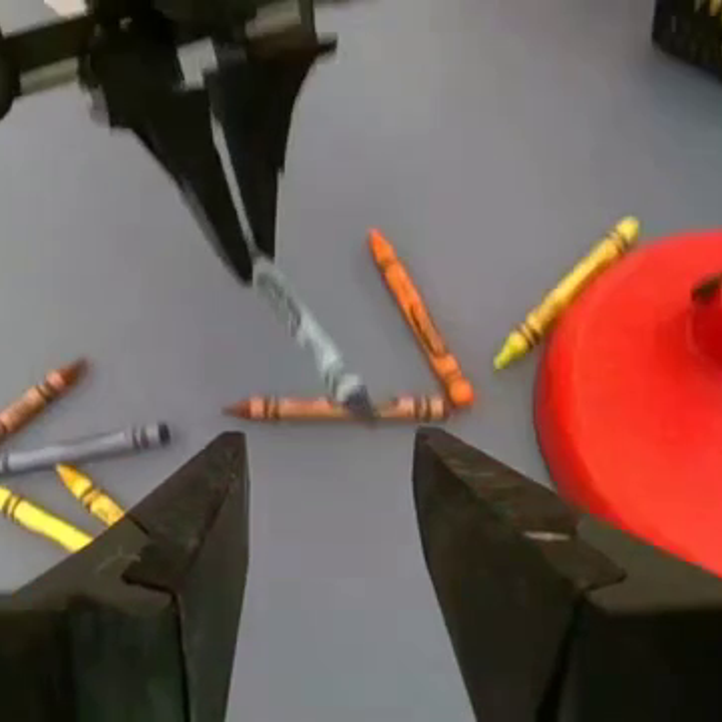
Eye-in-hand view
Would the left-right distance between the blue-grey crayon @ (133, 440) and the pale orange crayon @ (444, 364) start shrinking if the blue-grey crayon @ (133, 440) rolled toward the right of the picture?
Yes.
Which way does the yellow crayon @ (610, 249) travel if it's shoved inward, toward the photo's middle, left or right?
Left.
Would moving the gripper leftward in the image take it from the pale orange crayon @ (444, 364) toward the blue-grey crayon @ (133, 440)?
Yes.
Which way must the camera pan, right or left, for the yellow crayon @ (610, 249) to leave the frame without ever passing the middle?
Left.
